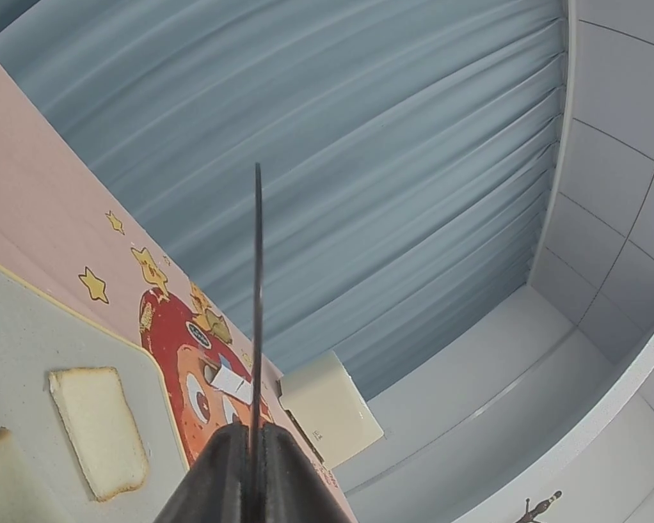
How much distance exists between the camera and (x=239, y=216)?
1.122 m

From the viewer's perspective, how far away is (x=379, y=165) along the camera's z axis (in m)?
1.313

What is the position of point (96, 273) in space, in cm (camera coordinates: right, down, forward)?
(-20.6, 1.1, 25.4)

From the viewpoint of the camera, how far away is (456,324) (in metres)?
2.749

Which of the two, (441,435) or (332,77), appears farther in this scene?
(441,435)

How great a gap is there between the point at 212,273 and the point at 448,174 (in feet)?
3.817

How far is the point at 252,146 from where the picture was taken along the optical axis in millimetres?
997

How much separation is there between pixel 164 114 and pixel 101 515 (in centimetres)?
90.6

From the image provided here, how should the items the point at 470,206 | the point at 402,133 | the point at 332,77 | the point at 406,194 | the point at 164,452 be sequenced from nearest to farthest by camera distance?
1. the point at 164,452
2. the point at 332,77
3. the point at 402,133
4. the point at 406,194
5. the point at 470,206

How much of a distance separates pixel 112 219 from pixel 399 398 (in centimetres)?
292.2

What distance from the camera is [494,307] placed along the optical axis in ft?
10.023

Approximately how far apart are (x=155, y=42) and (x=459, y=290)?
7.551ft

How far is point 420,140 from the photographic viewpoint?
1348 mm

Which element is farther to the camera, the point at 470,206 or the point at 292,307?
the point at 470,206

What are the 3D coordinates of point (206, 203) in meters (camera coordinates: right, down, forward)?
(-0.387, -0.191, 1.027)

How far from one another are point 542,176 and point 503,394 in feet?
5.697

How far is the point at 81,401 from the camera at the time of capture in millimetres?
139

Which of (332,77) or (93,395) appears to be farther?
(332,77)

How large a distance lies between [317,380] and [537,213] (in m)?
2.421

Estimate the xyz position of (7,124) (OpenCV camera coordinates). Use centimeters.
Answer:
(-28.9, -13.3, 20.4)

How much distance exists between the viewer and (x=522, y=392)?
262.1 centimetres

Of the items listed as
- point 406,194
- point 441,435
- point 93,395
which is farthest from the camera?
point 441,435

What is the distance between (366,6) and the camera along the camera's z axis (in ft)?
2.931
